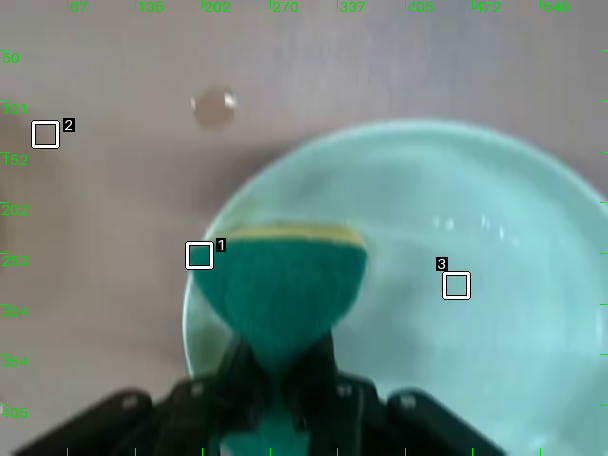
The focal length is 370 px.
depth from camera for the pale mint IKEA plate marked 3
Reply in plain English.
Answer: The camera is separated from the pale mint IKEA plate marked 3 by 0.153 m.
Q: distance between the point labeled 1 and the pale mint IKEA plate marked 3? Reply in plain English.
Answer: The actual distance between the point labeled 1 and the pale mint IKEA plate marked 3 is close to 0.104 m.
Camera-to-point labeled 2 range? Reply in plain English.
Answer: Seen from the camera, the point labeled 2 lies at a depth of 0.166 m.
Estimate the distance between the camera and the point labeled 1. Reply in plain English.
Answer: From the viewpoint of this photo, the point labeled 1 is 0.123 m away.
